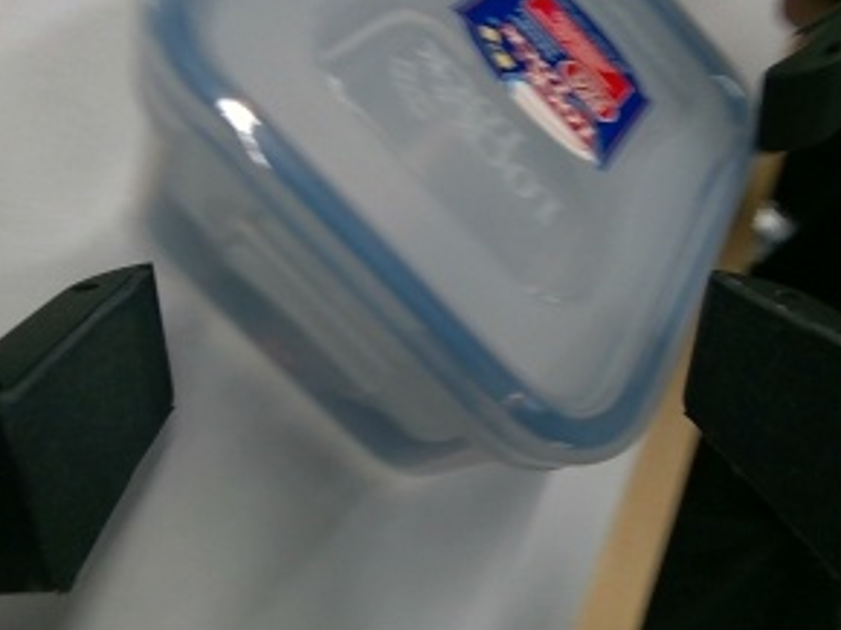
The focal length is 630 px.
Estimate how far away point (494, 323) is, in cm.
8.4
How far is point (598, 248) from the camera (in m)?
0.099
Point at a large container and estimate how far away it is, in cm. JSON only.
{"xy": [459, 132], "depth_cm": 9.3}
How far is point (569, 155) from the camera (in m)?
0.103
